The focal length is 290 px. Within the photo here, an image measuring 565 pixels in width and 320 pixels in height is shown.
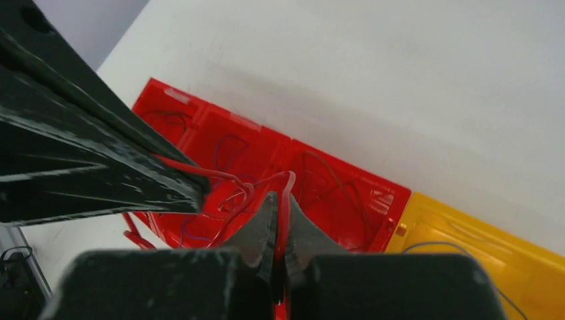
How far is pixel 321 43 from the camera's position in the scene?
1.346ft

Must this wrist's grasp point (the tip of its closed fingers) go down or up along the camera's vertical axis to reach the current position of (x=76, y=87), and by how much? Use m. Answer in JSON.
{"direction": "up", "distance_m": 0.042}

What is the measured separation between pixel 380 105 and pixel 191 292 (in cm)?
35.5

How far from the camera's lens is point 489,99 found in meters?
0.306

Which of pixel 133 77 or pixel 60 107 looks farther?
pixel 133 77

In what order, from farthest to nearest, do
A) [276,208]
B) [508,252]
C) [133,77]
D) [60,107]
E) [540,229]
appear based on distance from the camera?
[133,77] > [540,229] > [508,252] > [276,208] > [60,107]

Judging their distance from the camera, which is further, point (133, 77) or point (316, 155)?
point (133, 77)

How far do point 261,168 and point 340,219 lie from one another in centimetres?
12.1

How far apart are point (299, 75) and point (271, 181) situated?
0.649 feet

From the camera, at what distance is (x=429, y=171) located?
0.997 feet

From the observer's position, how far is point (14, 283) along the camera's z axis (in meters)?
0.475

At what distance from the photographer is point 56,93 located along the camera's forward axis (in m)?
0.091

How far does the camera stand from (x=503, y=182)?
27.7 cm

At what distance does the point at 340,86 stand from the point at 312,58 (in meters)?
0.066

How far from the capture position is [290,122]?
1.271 feet

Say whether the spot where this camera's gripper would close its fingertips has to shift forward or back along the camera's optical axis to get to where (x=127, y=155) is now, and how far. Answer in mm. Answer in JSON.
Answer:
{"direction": "back", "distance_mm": 54}

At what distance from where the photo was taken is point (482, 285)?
3.0cm

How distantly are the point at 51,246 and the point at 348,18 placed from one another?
1.984ft

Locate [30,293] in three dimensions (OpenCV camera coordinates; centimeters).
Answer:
(-40.2, 21.3, 46.0)

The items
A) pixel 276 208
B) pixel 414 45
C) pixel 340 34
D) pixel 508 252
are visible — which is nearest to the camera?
pixel 276 208

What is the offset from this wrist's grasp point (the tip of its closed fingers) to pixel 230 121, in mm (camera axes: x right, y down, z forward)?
(-54, -63, 175)

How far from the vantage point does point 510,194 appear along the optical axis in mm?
272

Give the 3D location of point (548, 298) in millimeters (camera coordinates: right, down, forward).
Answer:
(203, 103, 213)

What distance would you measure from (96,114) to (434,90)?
1.129 ft

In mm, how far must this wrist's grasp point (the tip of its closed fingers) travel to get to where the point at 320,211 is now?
190

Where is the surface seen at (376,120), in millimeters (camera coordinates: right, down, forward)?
(117, -50, 344)
